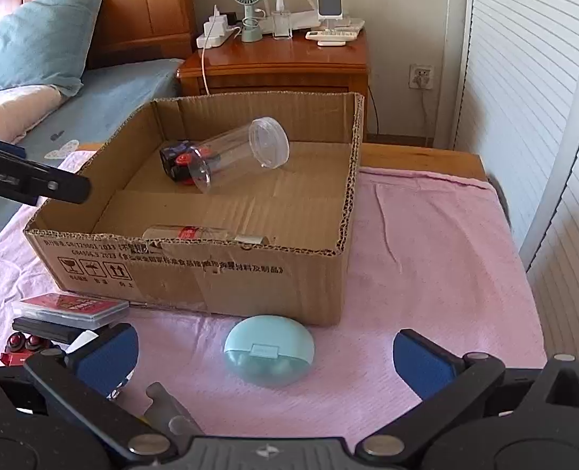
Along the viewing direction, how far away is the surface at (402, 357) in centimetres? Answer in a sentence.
The surface at (402, 357) sits 12.3 centimetres from the camera.
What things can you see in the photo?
There is an open cardboard box with clear containers in it, a pale teal case, a pink cloth, a wooden cabinet, a pillow and a wall outlet.
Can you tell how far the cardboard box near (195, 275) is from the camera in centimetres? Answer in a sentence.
The cardboard box near (195, 275) appears at a camera distance of 26.0 centimetres.
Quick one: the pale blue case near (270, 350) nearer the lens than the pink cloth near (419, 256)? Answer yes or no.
Yes
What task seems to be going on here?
Sorting small items with a box
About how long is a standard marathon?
A standard marathon is about 42.2 kilometers long.
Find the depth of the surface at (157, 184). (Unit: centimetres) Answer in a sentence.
The distance between the lens and the surface at (157, 184) is 41.0 centimetres.
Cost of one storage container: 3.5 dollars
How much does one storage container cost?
One storage container costs 3.5 dollars.
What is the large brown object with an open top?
A cardboard box
